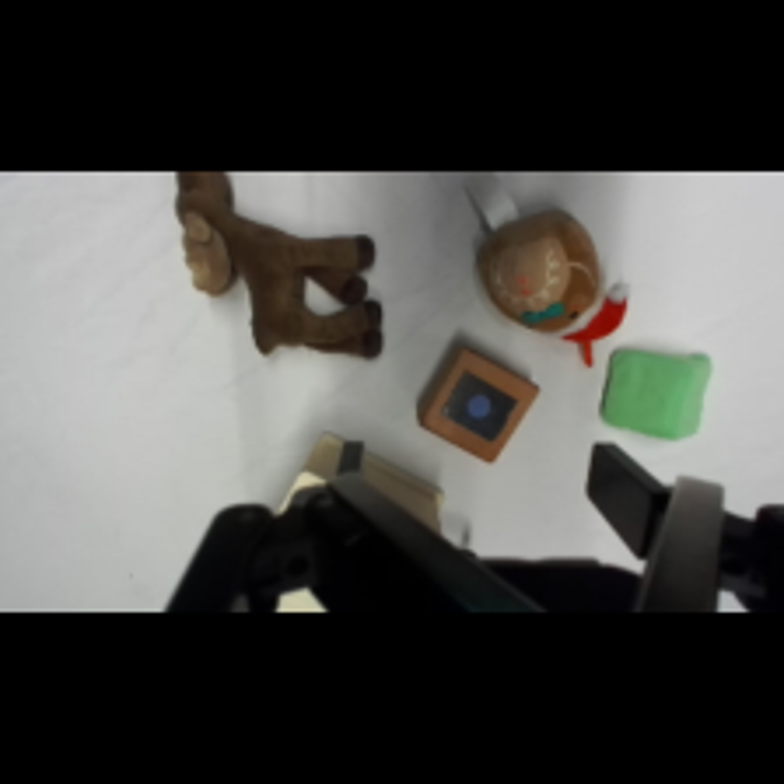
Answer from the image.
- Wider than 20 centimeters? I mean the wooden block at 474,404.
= no
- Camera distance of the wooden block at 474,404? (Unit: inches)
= 16.4
